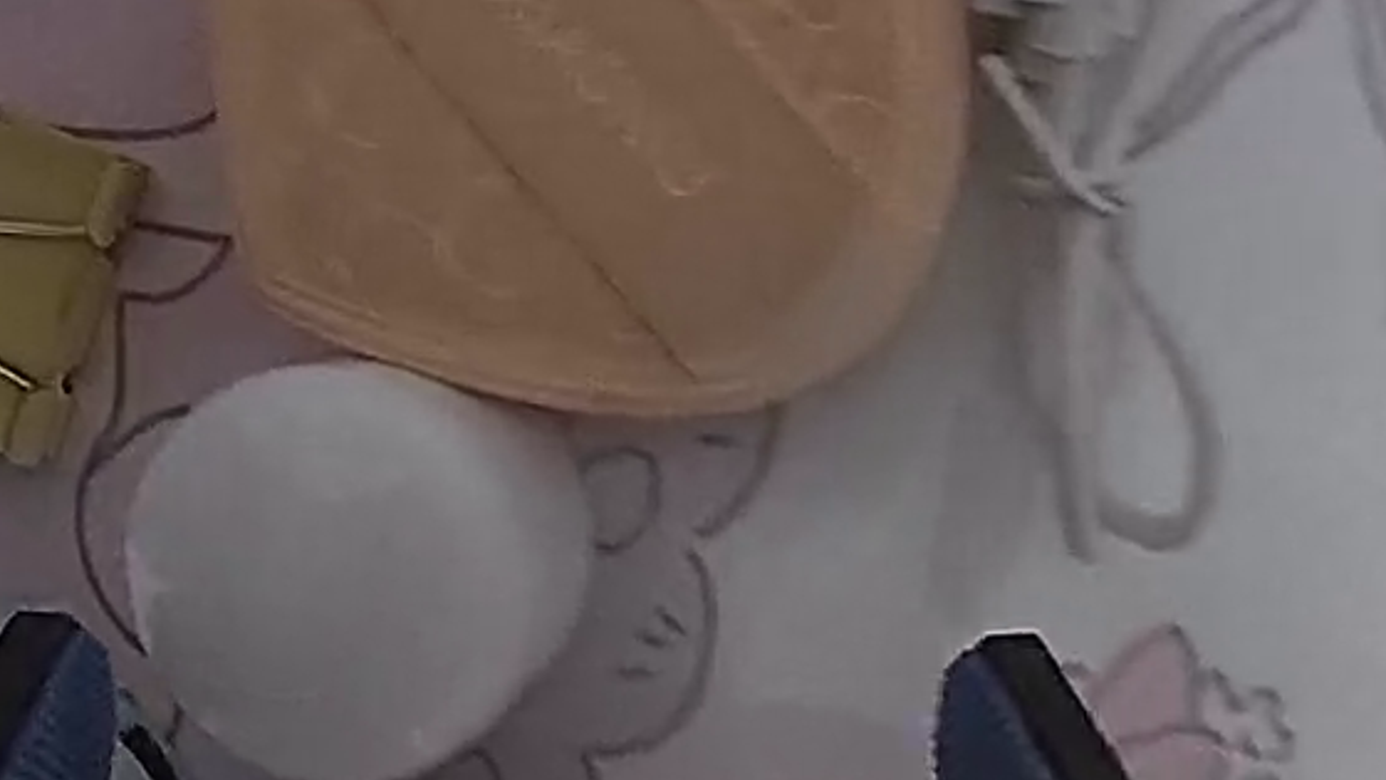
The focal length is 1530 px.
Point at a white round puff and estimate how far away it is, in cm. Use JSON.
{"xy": [362, 563], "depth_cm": 11.7}
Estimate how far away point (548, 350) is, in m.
0.121
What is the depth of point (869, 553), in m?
0.132
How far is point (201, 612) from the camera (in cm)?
12.0
